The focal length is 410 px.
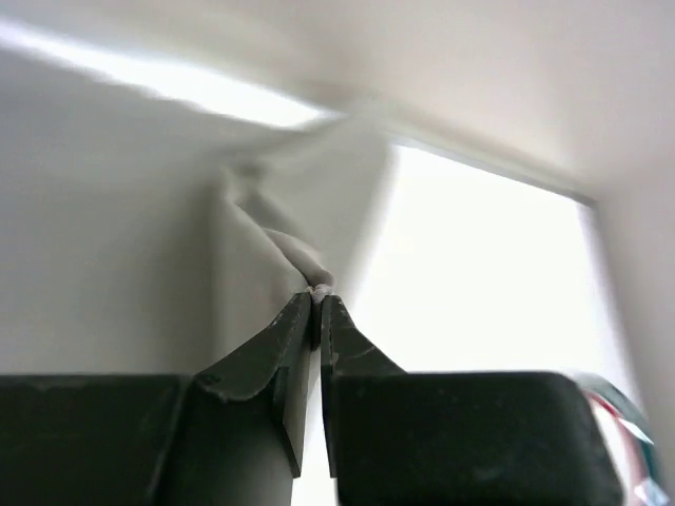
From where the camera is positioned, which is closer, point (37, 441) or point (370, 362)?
point (37, 441)

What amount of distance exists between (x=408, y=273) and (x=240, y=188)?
17.5 centimetres

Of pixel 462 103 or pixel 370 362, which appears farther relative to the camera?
pixel 462 103

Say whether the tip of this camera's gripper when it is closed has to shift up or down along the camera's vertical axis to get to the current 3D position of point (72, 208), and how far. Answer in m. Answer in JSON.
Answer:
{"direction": "up", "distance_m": 0.049}

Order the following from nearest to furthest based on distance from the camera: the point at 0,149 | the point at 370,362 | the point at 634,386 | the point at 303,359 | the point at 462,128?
the point at 370,362, the point at 303,359, the point at 0,149, the point at 462,128, the point at 634,386

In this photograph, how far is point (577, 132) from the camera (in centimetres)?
50.4

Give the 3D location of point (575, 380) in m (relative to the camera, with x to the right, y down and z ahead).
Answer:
(0.281, 0.145, 0.489)

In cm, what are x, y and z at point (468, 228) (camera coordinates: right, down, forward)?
(14.6, -3.5, 47.0)

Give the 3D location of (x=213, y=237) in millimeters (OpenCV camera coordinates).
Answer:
(-95, -16, 308)

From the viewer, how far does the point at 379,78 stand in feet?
1.301

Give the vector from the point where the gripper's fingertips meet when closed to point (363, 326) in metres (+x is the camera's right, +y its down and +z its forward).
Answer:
(0.025, 0.041, 0.204)

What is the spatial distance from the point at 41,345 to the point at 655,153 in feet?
2.360

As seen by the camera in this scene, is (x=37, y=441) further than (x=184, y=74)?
No

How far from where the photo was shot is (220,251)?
306mm

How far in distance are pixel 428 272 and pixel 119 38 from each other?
0.334 meters

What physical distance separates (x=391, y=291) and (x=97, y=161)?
0.840 feet

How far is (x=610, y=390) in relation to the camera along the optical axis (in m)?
0.521

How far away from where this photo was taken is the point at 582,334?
53.2 cm

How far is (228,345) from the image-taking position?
0.285 metres

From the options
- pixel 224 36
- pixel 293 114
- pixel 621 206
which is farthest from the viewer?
pixel 621 206

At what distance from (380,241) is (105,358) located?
0.246 metres

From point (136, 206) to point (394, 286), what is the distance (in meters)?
0.226

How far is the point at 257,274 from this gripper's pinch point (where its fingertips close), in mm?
149

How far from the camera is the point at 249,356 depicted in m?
0.089

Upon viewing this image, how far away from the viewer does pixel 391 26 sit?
1.106 feet

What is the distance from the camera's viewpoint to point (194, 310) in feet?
0.922

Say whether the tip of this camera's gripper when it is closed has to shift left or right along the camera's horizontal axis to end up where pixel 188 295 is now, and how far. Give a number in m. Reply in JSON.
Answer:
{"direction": "left", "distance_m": 0.098}
